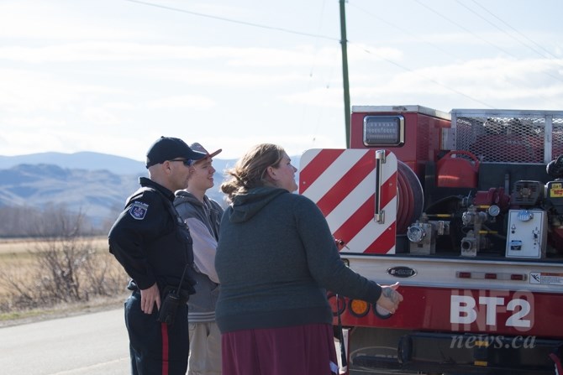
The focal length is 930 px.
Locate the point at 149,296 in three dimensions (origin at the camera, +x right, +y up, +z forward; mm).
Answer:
(-713, -592, 5055)

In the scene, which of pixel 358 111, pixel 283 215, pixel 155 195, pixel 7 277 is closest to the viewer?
pixel 283 215

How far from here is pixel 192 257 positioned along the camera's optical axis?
5.32m

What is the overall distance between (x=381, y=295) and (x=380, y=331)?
2226 millimetres

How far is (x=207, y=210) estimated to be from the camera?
6.18m

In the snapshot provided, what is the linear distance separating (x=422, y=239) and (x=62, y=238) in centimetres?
1586

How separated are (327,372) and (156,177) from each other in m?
1.62

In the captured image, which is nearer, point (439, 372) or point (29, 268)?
point (439, 372)

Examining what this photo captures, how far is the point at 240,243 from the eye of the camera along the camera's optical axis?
447 cm

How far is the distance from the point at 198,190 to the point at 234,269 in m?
1.63

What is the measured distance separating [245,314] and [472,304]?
7.32 ft

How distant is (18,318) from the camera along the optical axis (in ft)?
50.6

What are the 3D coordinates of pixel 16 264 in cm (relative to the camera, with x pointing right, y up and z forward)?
(-857, -250, 3014)

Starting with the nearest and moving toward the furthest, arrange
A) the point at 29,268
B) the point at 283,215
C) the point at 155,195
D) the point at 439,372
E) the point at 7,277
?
the point at 283,215 → the point at 155,195 → the point at 439,372 → the point at 7,277 → the point at 29,268

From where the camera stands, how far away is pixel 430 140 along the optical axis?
26.0 feet

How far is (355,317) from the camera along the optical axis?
250 inches

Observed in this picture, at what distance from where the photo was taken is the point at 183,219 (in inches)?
231

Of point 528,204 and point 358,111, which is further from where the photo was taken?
point 358,111

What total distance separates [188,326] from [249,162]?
1468 millimetres

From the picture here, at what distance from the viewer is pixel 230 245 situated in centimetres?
451

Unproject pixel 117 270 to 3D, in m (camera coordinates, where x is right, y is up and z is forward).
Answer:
(-4.23, -2.14, 24.03)

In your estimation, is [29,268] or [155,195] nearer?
[155,195]

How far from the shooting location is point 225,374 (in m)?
4.57
